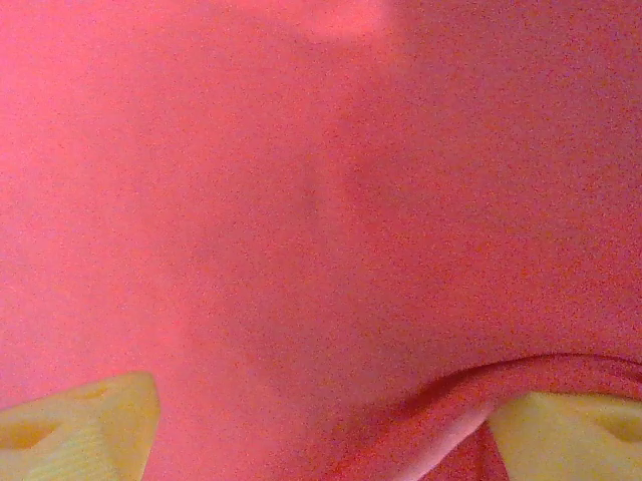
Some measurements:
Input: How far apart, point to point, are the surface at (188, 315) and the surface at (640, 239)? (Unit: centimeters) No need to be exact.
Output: 11cm
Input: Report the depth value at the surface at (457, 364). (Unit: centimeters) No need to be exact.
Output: 9cm
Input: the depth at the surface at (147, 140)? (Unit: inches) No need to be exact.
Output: 4in
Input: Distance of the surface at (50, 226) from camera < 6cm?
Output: no
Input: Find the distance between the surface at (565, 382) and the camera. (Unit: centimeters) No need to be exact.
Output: 8cm
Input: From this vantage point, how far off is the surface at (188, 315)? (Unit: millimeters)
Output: 122mm
